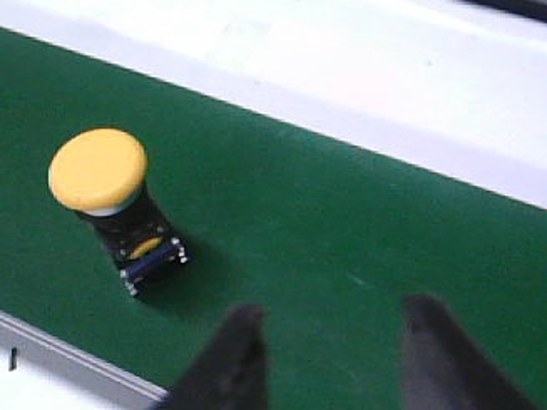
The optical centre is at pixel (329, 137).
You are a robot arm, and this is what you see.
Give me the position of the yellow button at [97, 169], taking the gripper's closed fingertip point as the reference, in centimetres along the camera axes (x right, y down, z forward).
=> -9.4, -1.9, 20.9
